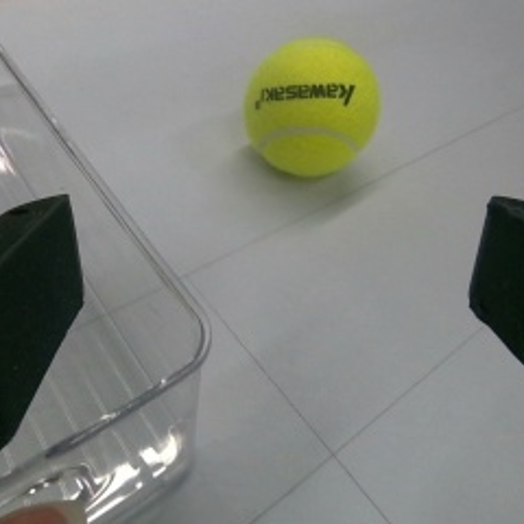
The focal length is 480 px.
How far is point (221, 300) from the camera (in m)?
0.196
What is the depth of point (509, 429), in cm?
17.3
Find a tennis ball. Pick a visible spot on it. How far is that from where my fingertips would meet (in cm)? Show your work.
Where the fingertips would meet: at (267, 241), depth ≈ 10.8 cm
Tennis ball: at (313, 103), depth ≈ 20.8 cm
Forward = object depth - fingertip depth = 20.8 - 10.8 = 10.0 cm
Right of the fingertips ≈ 2.4 cm
Down from the fingertips ≈ -6.5 cm
Straight-line distance = sqrt(forward^2 + right^2 + down^2) = sqrt(10.0^2 + 2.4^2 + (-6.5)^2) = 12.2 cm
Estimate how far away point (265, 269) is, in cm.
20.9
